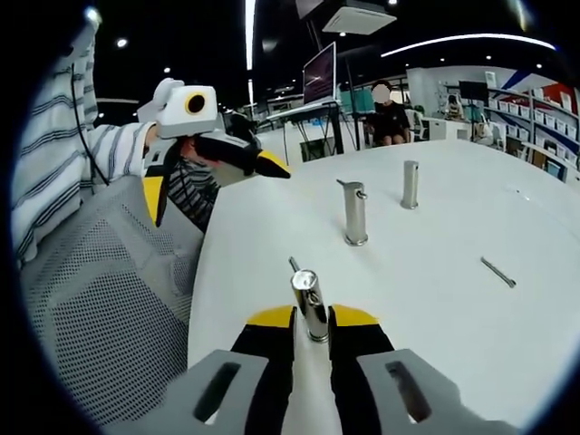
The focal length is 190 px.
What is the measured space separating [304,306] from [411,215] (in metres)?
0.20

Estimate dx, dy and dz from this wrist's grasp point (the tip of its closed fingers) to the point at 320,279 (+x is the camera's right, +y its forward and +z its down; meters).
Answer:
(0.012, 0.041, -0.009)

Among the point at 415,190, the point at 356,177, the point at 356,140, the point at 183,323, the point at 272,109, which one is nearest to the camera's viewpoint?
the point at 183,323

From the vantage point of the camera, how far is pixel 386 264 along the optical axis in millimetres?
164

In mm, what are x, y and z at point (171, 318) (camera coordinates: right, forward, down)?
(-145, 156, 108)

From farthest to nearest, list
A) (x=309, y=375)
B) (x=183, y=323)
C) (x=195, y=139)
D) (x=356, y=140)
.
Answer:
(x=356, y=140)
(x=195, y=139)
(x=183, y=323)
(x=309, y=375)

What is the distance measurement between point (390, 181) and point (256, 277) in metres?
0.29

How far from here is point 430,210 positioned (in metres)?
0.22

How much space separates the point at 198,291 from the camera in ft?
0.57

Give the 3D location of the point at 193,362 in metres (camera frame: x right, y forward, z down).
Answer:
(-0.086, 0.102, 0.112)

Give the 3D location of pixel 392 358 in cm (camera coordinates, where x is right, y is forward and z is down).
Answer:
(3.1, 4.8, 4.7)

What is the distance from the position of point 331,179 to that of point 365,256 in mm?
236

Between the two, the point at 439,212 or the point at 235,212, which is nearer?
the point at 439,212

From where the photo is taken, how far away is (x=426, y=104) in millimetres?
3922

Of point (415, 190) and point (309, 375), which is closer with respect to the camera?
point (309, 375)

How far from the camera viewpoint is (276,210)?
305 millimetres

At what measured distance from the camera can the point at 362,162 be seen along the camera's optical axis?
461 millimetres

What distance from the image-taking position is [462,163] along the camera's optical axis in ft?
1.21

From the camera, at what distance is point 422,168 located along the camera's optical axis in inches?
14.48

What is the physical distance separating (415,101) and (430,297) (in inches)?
249.07

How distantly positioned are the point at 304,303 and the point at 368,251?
0.12m

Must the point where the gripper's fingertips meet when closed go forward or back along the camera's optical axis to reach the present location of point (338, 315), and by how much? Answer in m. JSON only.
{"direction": "back", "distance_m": 0.032}

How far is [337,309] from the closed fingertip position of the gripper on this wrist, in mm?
29

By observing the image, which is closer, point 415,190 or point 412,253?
point 412,253

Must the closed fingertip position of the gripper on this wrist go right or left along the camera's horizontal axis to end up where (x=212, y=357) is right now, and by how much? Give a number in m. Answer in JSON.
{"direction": "left", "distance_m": 0.039}

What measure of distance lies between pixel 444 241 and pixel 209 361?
22.4 cm

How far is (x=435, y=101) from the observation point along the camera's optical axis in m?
3.64
